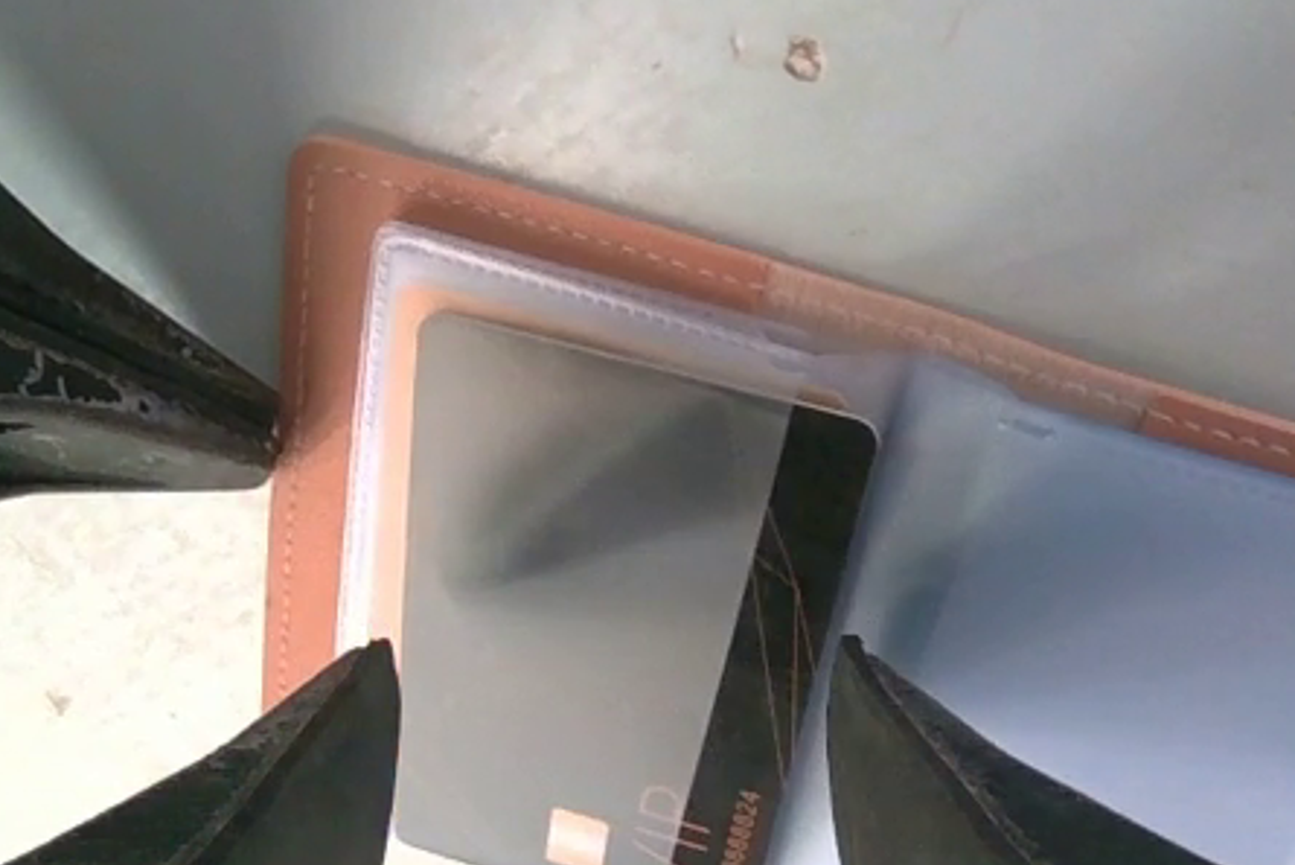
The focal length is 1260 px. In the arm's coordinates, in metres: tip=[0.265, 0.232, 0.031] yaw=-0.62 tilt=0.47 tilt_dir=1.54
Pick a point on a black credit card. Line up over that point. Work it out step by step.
Black credit card: at (632, 499)
Where the gripper would land: (632, 625)
Error right in the image ≈ 0.000 m
Error up in the image ≈ 0.017 m
Image right, in the arm's axes = (cos(yaw), sin(yaw)) = (cos(-0.62), sin(-0.62)) = (0.814, -0.581)
Image up, in the arm's axes = (-sin(yaw), cos(yaw)) = (0.581, 0.814)
Move = error right * image right + error up * image up = 0.000 * (0.814, -0.581) + 0.017 * (0.581, 0.814) = (0.010, 0.014) m
Goal = tip + move = (0.265, 0.232) + (0.010, 0.014) = (0.275, 0.246) m
Distance to move = sqrt(0.010^2 + 0.014^2) = 0.017 m
Already lined up (within 0.02 m)? 0.017 < 0.02, so yes
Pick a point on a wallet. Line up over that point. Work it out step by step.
Wallet: at (1293, 633)
Where the gripper would land: (632, 625)
Error right in the image ≈ 0.077 m
Error up in the image ≈ 0.007 m
Image right, in the arm's axes = (cos(yaw), sin(yaw)) = (cos(-0.62), sin(-0.62)) = (0.814, -0.581)
Image up, in the arm's axes = (-sin(yaw), cos(yaw)) = (0.581, 0.814)
Move = error right * image right + error up * image up = 0.077 * (0.814, -0.581) + 0.007 * (0.581, 0.814) = (0.067, -0.039) m
Goal = tip + move = (0.265, 0.232) + (0.067, -0.039) = (0.332, 0.193) m
Distance to move = sqrt(0.067^2 + (-0.039)^2) = 0.078 m
Already lined up (within 0.02 m)? 0.078 >= 0.02, so no
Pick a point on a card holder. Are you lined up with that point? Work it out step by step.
Card holder: at (368, 187)
Where the gripper would land: (632, 625)
Error right in the image ≈ -0.034 m
Error up in the image ≈ 0.052 m
Image right, in the arm's axes = (cos(yaw), sin(yaw)) = (cos(-0.62), sin(-0.62)) = (0.814, -0.581)
Image up, in the arm's axes = (-sin(yaw), cos(yaw)) = (0.581, 0.814)
Move = error right * image right + error up * image up = -0.034 * (0.814, -0.581) + 0.052 * (0.581, 0.814) = (0.003, 0.062) m
Goal = tip + move = (0.265, 0.232) + (0.003, 0.062) = (0.268, 0.294) m
Distance to move = sqrt(0.003^2 + 0.062^2) = 0.062 m
Lined up (within 0.02 m)? 0.062 >= 0.02, so no
